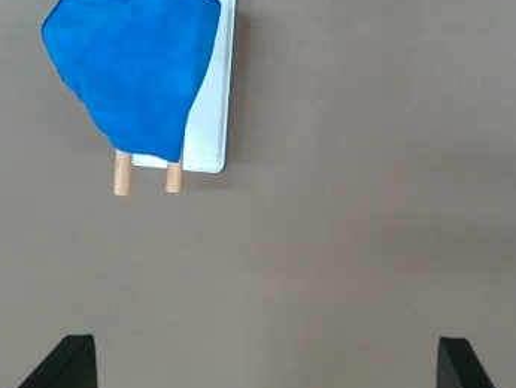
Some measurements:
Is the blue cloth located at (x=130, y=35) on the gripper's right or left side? left
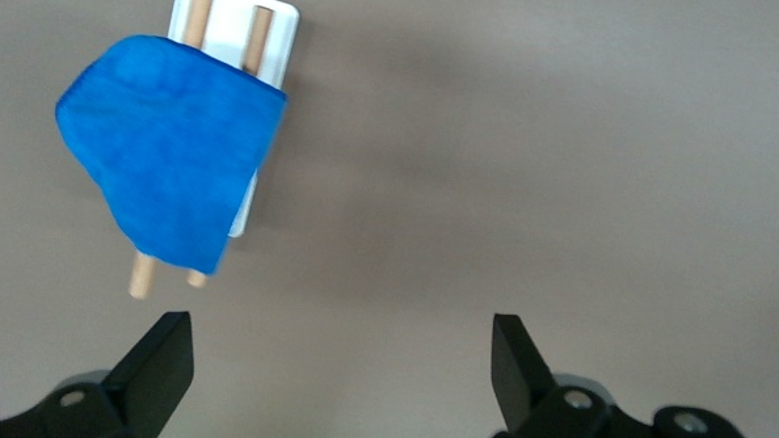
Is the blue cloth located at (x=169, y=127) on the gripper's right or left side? left
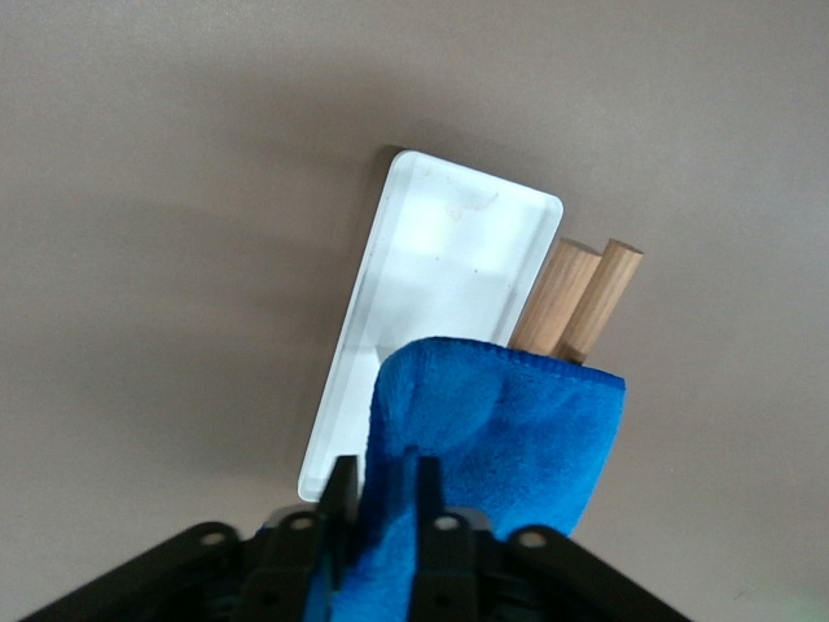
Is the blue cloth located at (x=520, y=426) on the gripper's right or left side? right
